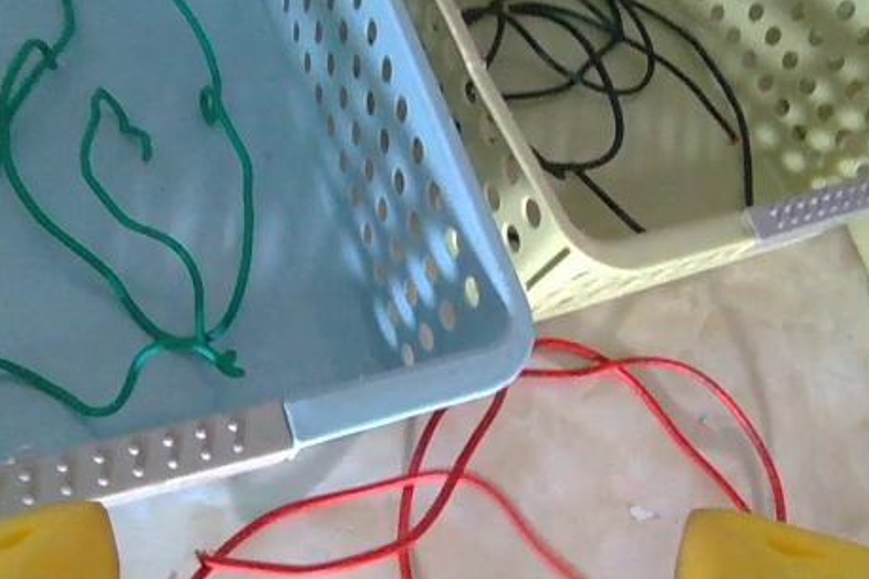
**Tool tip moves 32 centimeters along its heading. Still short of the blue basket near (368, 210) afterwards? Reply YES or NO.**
NO

